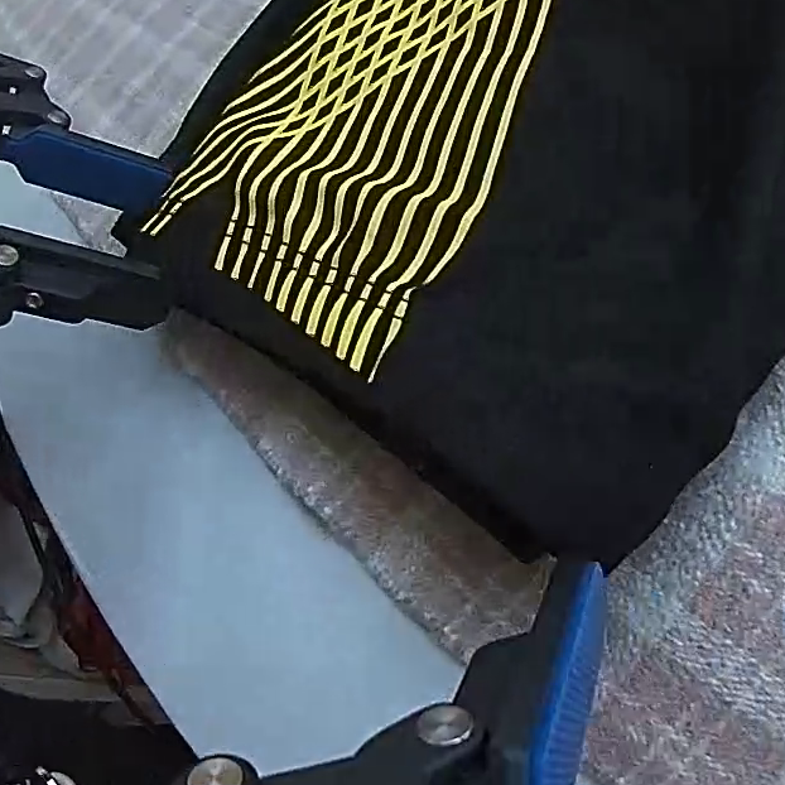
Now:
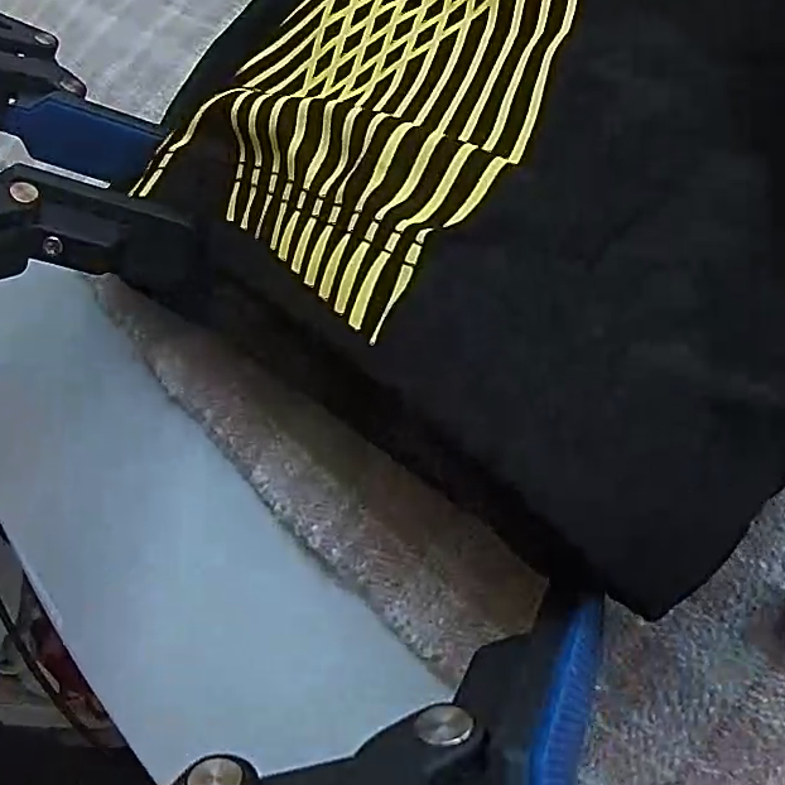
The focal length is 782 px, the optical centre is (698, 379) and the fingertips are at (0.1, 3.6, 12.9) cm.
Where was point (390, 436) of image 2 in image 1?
[373, 433]
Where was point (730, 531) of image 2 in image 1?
[661, 505]
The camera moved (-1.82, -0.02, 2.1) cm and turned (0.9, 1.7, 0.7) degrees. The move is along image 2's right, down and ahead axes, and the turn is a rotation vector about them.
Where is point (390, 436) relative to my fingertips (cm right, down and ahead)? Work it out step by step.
Same point in image 1: (373, 433)
Lens distortion: too large to triangulate
Depth ≈ 14.0 cm
Right of the camera ≈ -5.8 cm
Down from the camera ≈ 1.1 cm
Offset = (right, down, depth) - fingertips = (-5.8, 1.1, 14.0) - (0.1, 3.6, 12.9) = (-5.9, -2.5, 1.1) cm
Would closing now pinch that exact spot? no
